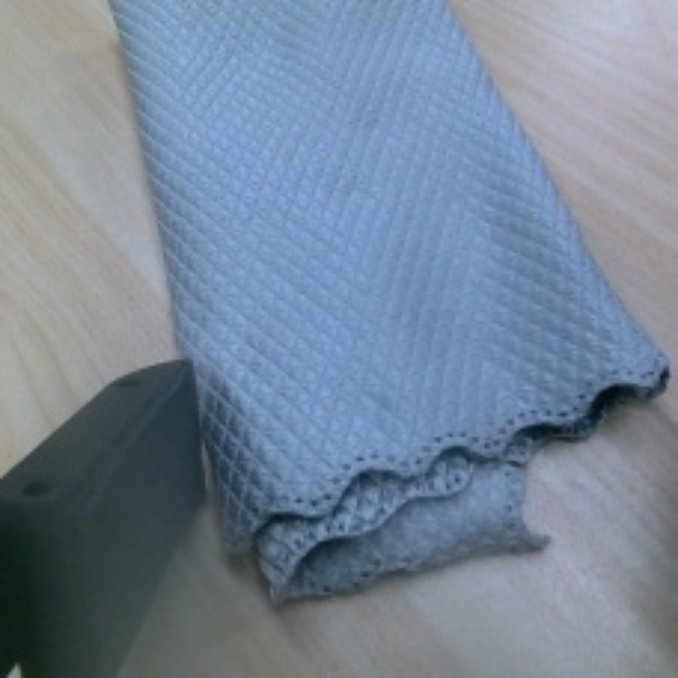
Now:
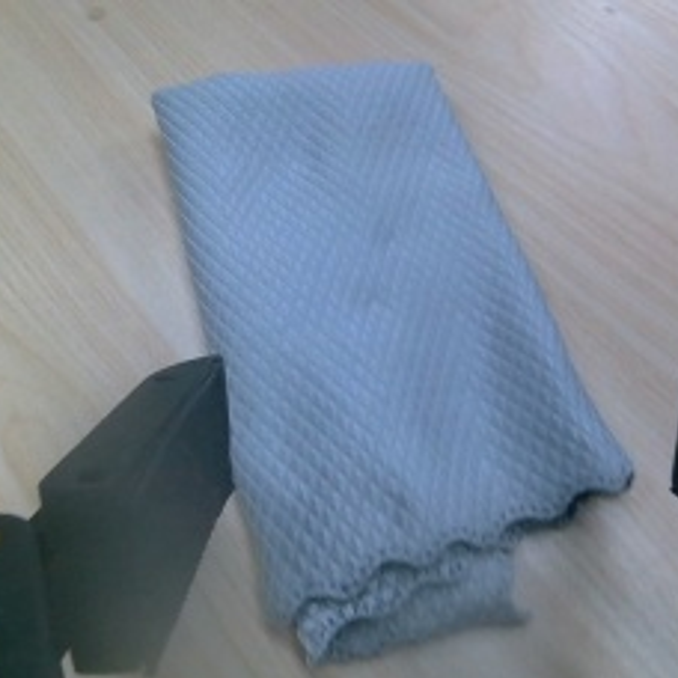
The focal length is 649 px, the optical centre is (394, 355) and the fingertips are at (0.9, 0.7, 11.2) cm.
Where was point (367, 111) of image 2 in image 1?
out of view
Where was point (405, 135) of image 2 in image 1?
[391, 20]
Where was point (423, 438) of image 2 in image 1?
[412, 333]
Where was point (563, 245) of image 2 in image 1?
[574, 135]
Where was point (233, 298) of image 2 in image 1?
[190, 188]
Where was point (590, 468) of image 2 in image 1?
[615, 361]
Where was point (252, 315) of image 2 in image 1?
[211, 204]
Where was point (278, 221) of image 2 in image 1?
[244, 110]
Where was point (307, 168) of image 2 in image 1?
[279, 56]
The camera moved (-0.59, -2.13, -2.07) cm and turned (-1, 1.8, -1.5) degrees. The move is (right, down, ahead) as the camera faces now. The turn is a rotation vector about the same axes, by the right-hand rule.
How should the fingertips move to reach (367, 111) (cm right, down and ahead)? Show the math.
Match in image 1: out of view, so can't triangulate
Estimated depth ≈ 16.1 cm
Right of the camera = (x - centre x) × depth / focal length = (367 - 394) × 16.1 / 649 = -0.7 cm
Down from the camera = (y - centre y) × depth / focal length = (111 - 355) × 16.1 / 649 = -6.1 cm
Offset = (right, down, depth) - fingertips = (-0.7, -6.1, 16.1) - (0.9, 0.7, 11.2) = (-1.6, -6.8, 4.9) cm
Between the fingers? no
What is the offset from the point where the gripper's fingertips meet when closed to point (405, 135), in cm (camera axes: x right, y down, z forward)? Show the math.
Match in image 1: (391, 20)
Lens distortion: small
Corrected for the turn = (391, 20) rotated by (1, -1.8, 1.5) degrees = (379, 5)
Disparity in y = 5 - 135 = -130 px
Pixels from centre = 5 - 355 = -350 px
Depth = (focal length × move down - pixels from centre × move ahead) / disparity = (649 × (-2.13) - (-350) × (-2.07)) / (-130) = (-1382.37 - 724.5) / (-130) = -2106.87 / (-130) = 16.2 cm
Right of the camera = (x - centre x) × depth / focal length = (405 - 394) × 16.2 / 649 = 0.3 cm
Down from the camera = (y - centre y) × depth / focal length = (135 - 355) × 16.2 / 649 = -5.5 cm
Offset = (right, down, depth) - fingertips = (0.3, -5.5, 16.2) - (0.9, 0.7, 11.2) = (-0.6, -6.2, 5.0) cm
Between the fingers? no
